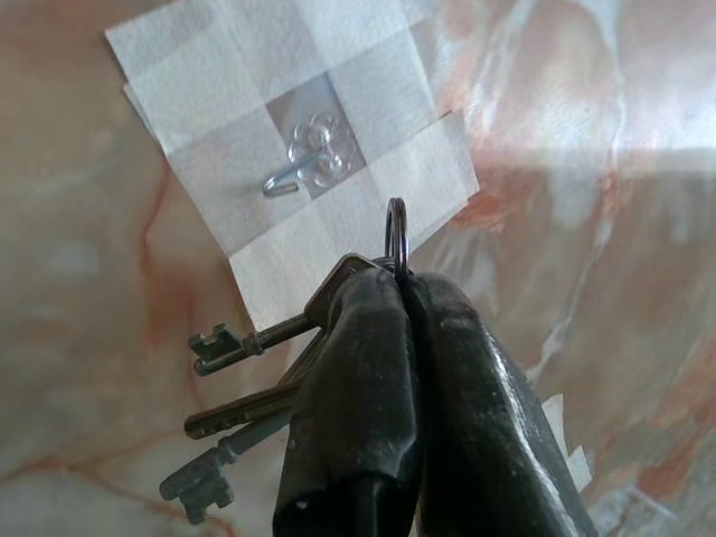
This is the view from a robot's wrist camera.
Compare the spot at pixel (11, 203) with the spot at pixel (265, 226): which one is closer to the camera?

That would be the spot at pixel (11, 203).

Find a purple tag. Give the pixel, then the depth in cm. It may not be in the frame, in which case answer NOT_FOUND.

NOT_FOUND

